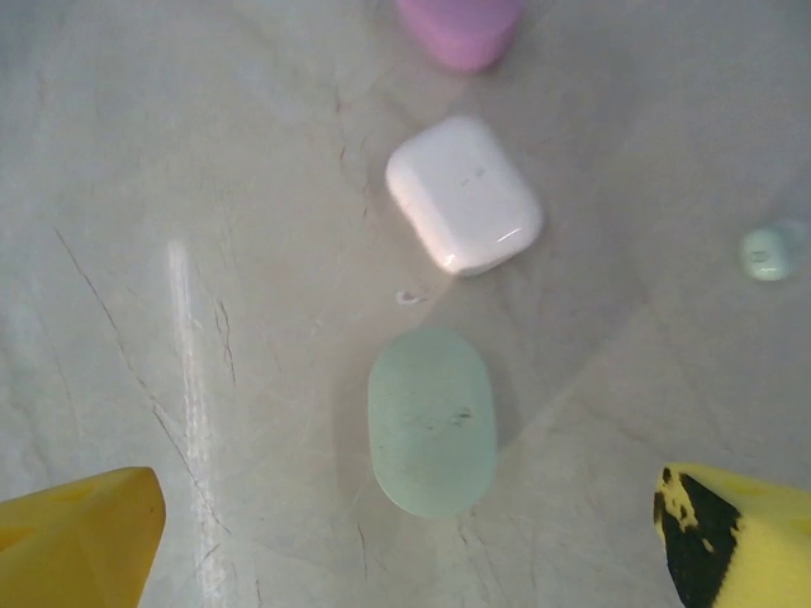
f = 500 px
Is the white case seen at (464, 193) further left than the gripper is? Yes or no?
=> no
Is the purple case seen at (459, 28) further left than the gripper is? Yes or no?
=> no
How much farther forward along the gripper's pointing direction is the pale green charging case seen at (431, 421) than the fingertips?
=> ~59 mm
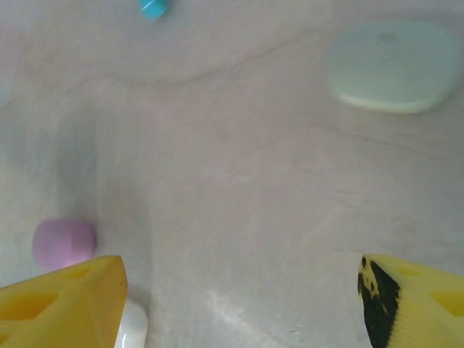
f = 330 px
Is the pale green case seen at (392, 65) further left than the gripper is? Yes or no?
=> no
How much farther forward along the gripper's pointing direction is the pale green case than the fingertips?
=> ~81 mm
